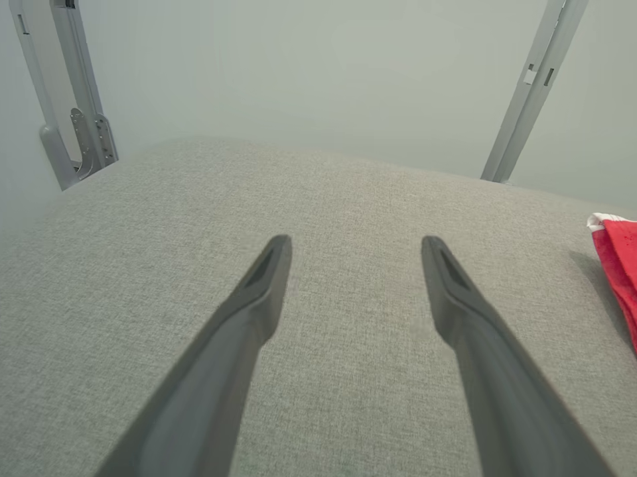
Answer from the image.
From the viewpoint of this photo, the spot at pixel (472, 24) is 58.3 centimeters away.
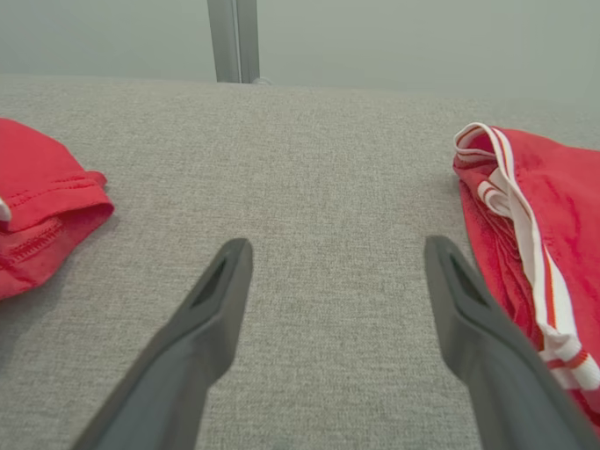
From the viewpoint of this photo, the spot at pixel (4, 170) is 19.7 centimeters away.
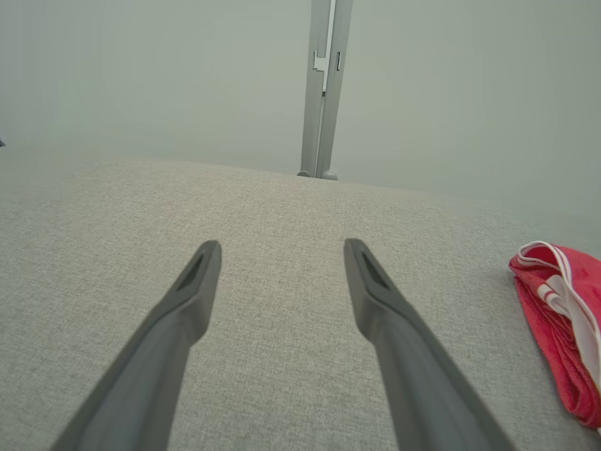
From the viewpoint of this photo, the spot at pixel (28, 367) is 17.4 centimeters away.
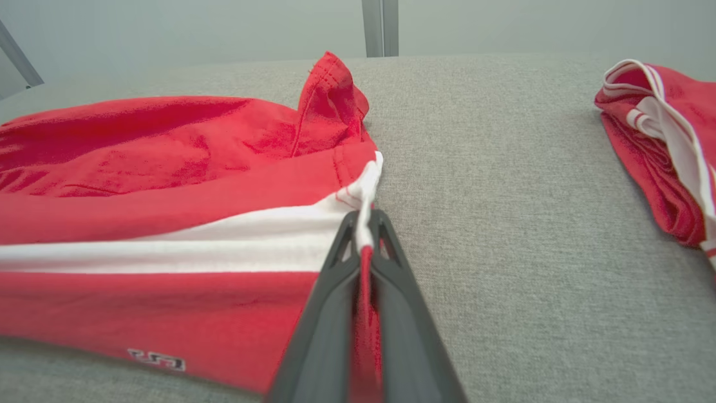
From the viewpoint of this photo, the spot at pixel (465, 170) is 21.0 centimeters away.
